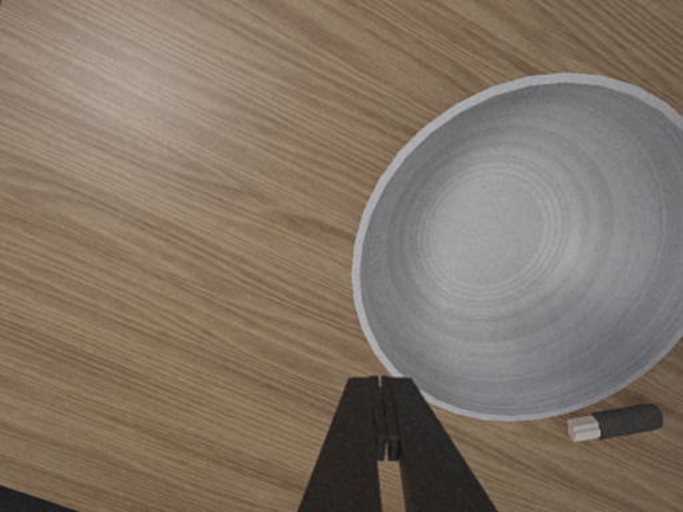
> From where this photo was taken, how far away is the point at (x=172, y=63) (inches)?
I'd estimate 7.5 in.
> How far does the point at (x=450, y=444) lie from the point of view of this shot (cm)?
The depth is 8.7 cm.
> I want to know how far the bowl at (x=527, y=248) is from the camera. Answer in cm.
Estimated at 21.7 cm.
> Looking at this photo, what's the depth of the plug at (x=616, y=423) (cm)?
24.5 cm or so.
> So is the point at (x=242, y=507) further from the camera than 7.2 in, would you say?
yes
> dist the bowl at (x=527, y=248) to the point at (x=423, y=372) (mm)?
It comes to 87 mm.
